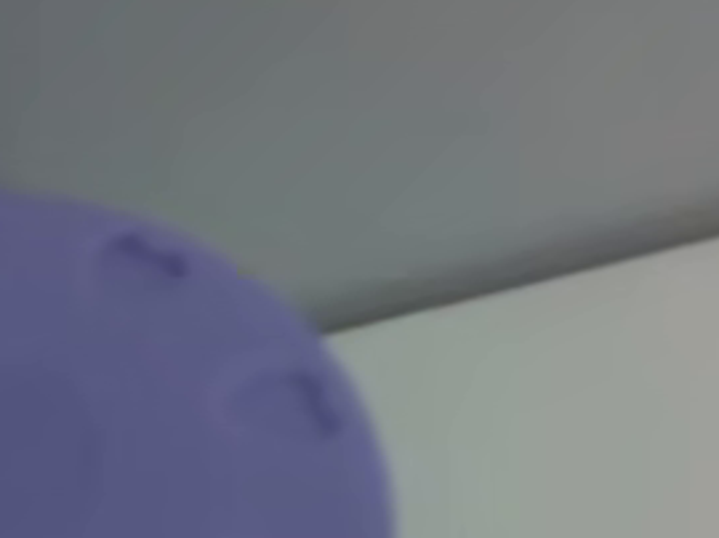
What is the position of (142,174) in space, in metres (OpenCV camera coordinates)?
(-0.029, -0.013, 0.215)

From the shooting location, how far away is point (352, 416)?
0.511 ft

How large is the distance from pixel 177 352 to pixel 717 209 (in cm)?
15.3

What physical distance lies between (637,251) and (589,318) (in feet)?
0.092

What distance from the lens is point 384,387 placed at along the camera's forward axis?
23.7 centimetres

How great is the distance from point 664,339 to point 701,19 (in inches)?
1.90

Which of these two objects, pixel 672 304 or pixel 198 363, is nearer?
pixel 198 363

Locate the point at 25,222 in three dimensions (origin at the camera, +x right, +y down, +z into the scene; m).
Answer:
(-0.034, -0.005, 0.164)

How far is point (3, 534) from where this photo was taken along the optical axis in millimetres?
135

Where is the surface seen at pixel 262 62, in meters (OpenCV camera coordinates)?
(-0.013, -0.027, 0.212)

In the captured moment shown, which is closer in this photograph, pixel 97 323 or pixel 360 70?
pixel 97 323

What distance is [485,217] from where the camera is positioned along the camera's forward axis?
25.8 centimetres

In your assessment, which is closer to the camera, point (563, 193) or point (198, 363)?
point (198, 363)

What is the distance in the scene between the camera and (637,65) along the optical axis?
251 mm

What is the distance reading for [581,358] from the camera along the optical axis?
25.2 cm

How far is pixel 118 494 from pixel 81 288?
0.084 feet

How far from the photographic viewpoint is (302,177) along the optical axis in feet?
0.757

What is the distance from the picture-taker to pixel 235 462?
14.8cm

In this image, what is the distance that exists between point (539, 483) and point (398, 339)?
3.2cm

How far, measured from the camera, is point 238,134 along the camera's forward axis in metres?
0.218
